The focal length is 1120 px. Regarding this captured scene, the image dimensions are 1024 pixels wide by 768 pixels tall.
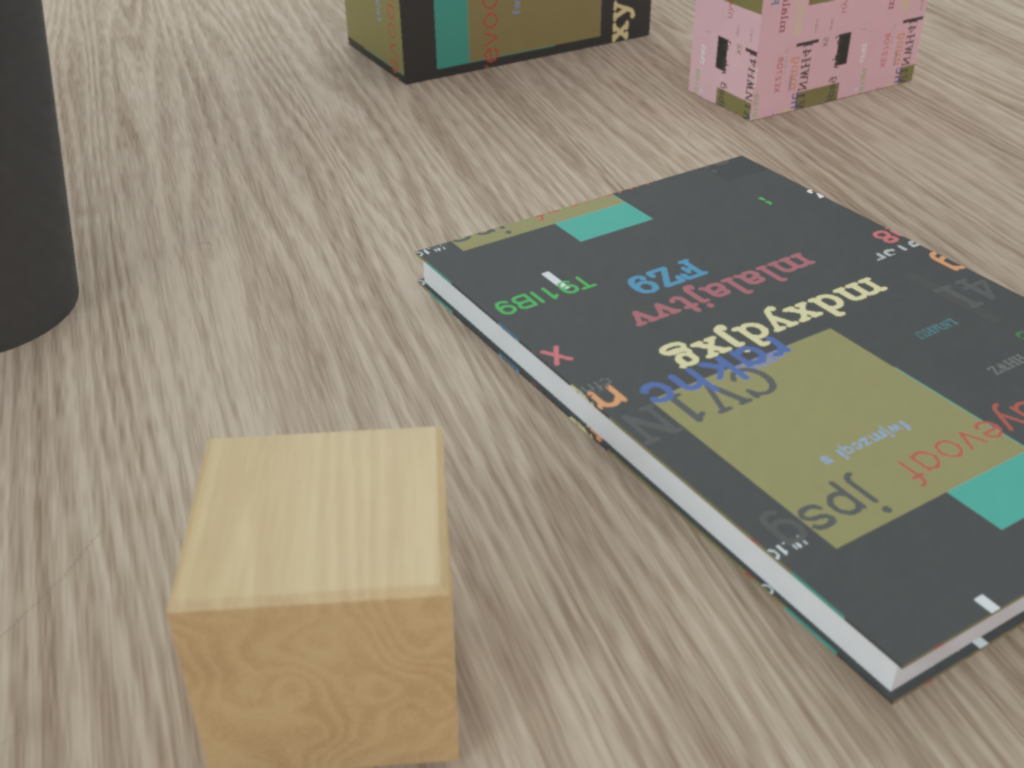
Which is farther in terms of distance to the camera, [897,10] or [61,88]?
[61,88]

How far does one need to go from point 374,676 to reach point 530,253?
0.582ft

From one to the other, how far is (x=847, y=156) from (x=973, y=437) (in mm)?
188

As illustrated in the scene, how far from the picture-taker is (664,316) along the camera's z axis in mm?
308

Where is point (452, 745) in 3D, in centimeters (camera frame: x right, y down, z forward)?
(-1.1, 6.4, 20.0)

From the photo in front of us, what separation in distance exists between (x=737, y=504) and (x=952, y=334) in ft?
0.316

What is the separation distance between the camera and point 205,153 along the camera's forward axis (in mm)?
431

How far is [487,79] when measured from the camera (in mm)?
495

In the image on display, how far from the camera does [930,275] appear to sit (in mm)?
325

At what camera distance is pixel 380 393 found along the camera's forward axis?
0.980ft

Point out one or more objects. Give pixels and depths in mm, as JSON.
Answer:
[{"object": "cube", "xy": [319, 601], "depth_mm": 177}]

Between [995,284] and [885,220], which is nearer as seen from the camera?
[995,284]

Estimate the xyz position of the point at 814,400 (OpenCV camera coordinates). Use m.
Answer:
(0.074, 0.004, 0.275)

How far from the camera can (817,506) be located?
24.3 cm

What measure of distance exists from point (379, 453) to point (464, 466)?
0.068m

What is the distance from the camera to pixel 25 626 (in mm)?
232

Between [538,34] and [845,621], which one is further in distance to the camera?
[538,34]

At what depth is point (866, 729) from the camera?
0.683ft
